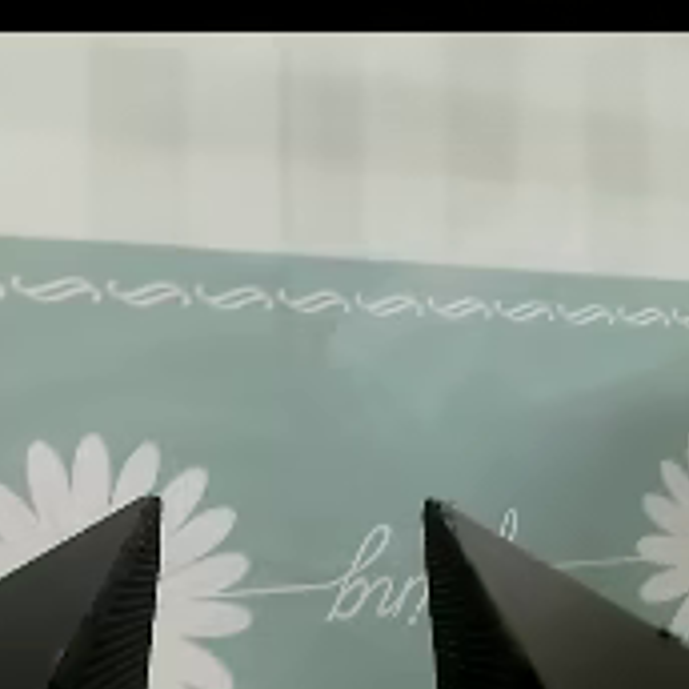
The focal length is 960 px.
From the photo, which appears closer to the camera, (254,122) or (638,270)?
(254,122)

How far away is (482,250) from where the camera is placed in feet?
1.410

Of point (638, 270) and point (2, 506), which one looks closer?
point (2, 506)

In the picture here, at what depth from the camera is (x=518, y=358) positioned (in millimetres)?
433

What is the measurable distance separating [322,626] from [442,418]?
101mm

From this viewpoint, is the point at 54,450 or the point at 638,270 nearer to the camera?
the point at 54,450

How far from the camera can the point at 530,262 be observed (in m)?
0.440

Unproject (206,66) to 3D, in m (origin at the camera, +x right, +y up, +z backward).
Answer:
(-0.054, 0.109, -0.380)

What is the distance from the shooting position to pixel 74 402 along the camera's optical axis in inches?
13.55

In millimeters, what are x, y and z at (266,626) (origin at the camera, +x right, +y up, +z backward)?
(-30, -109, -366)

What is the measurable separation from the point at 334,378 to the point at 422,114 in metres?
0.123

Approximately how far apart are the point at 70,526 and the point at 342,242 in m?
0.157

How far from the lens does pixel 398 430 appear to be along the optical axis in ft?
1.320

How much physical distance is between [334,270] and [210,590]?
0.137 meters

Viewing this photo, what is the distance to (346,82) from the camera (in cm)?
40.7

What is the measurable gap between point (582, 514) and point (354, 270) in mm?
155

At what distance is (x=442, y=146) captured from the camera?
42.5 cm

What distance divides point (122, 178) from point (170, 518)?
0.423ft

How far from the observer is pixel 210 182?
0.376 m

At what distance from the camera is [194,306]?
0.368 m

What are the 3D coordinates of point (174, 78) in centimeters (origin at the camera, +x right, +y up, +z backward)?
(-6.6, 10.3, -37.3)
